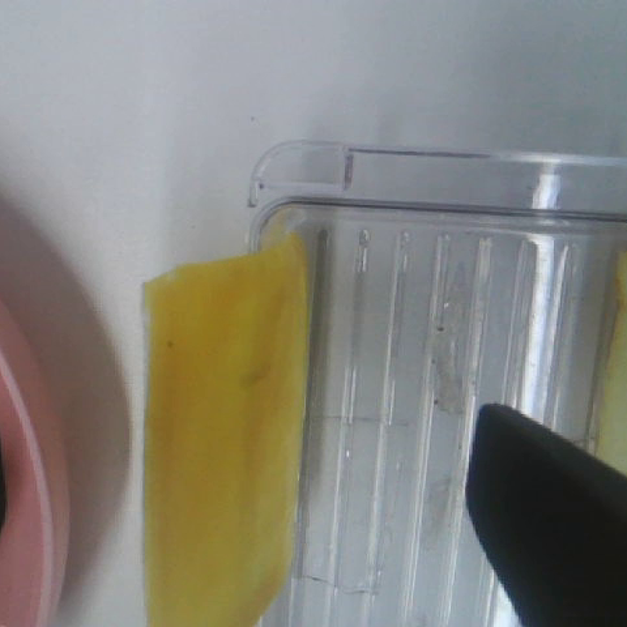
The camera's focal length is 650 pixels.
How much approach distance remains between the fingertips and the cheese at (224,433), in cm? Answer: Still 1 centimeter.
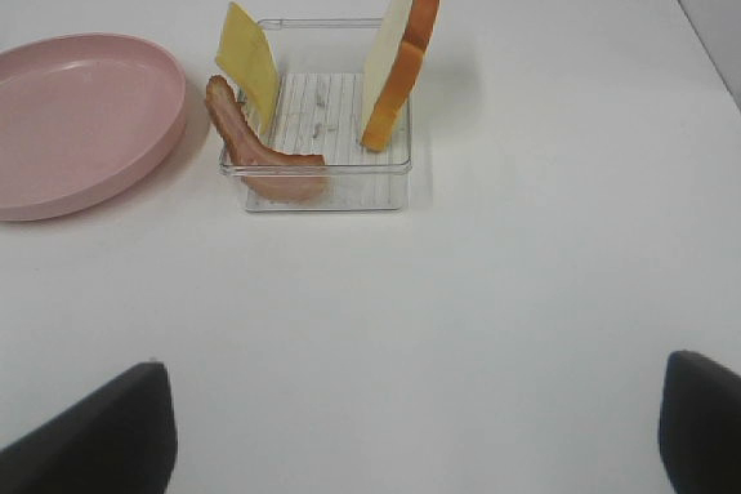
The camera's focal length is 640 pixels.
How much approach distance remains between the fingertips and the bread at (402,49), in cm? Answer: Still 36 centimeters.
